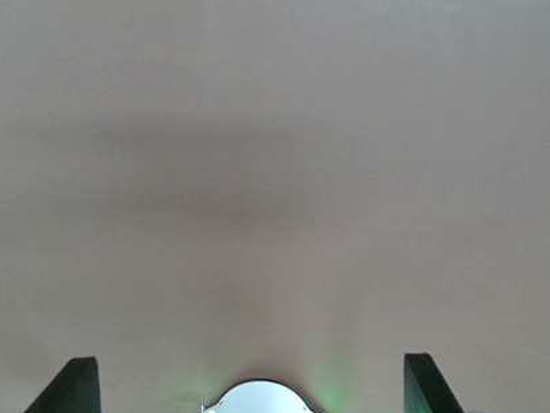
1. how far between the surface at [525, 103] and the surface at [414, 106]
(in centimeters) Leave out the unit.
13.9
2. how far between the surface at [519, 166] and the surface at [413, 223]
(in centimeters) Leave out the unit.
15.6
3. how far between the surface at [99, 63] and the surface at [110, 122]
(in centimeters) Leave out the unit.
7.6
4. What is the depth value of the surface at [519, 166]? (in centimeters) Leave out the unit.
66.1
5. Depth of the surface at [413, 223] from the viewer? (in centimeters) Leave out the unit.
69.6
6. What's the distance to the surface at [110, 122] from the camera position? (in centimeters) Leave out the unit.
67.8
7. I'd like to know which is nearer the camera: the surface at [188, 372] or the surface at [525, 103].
surface at [525, 103]
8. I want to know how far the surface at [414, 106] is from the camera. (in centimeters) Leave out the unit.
64.5
